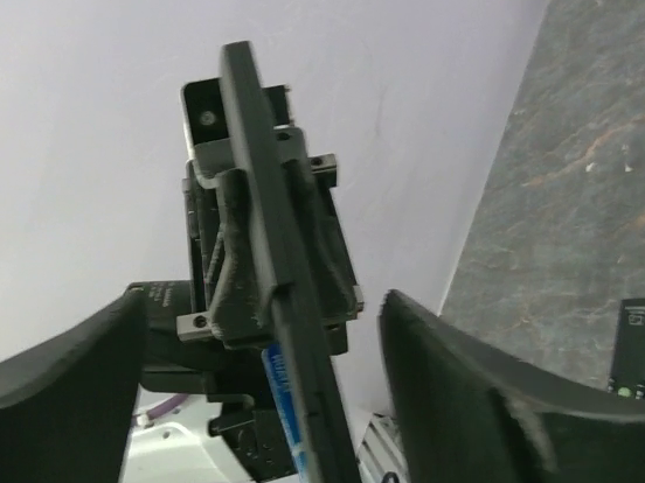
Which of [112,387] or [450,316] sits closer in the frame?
[112,387]

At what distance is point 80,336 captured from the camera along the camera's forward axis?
0.326 feet

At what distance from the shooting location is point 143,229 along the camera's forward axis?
683 mm

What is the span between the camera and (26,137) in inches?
25.23

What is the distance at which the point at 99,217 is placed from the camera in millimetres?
670

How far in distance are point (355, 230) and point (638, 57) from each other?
0.379 m

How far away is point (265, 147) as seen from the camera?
14.2 cm

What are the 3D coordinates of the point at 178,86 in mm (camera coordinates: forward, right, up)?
(676, -198, 213)

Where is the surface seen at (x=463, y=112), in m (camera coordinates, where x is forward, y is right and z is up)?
(0.762, 0.203, 0.188)

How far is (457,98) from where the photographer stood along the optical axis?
2.487 feet

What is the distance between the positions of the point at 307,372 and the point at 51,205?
0.663 metres

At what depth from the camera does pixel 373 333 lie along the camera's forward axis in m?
0.771

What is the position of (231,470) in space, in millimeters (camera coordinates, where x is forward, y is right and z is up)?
(327, -60, -151)

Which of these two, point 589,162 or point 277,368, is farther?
point 589,162

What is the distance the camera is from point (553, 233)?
53.4cm

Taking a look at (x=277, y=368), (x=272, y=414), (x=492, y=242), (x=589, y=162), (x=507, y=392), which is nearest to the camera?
(x=507, y=392)

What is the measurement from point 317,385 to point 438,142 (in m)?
0.695

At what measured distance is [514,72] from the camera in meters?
0.746

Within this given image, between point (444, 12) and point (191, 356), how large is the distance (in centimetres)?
65.2

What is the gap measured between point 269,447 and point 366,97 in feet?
1.785

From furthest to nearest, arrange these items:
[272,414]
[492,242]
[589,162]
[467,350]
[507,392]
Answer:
[492,242] → [589,162] → [272,414] → [467,350] → [507,392]

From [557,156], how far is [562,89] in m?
0.090

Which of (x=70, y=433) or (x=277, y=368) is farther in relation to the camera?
(x=277, y=368)
